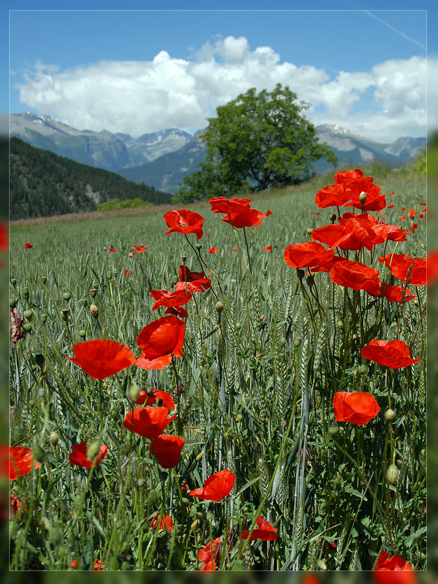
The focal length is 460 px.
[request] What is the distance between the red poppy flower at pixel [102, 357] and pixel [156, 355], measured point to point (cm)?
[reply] 5.9
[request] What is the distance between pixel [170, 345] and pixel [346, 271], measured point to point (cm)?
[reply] 21.7
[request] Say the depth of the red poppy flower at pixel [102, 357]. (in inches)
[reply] 20.2
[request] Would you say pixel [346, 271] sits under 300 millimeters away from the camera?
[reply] no
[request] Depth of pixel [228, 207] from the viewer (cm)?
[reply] 54.4
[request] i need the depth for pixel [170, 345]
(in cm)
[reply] 52.3
